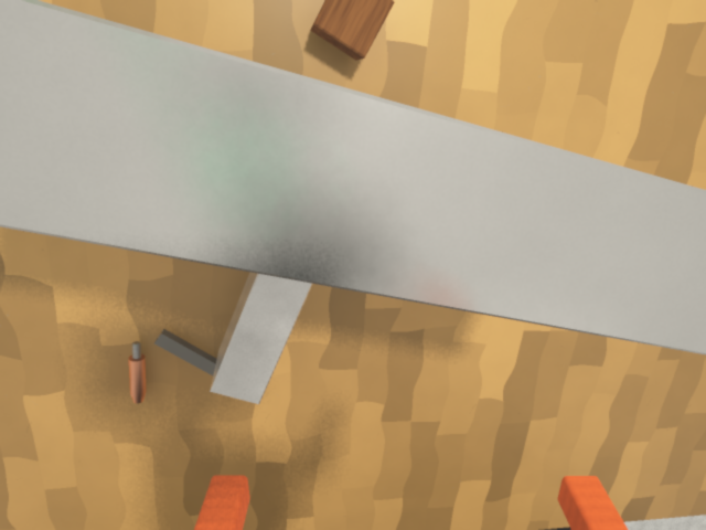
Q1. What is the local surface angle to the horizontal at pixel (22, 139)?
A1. Around 0 degrees

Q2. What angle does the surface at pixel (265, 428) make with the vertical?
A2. Around 90 degrees

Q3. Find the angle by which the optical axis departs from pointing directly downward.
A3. Around 23 degrees

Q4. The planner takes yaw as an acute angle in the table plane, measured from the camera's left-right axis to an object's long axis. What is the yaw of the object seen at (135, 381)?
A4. Around 83 degrees

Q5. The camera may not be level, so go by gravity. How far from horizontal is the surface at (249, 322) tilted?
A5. Around 0 degrees

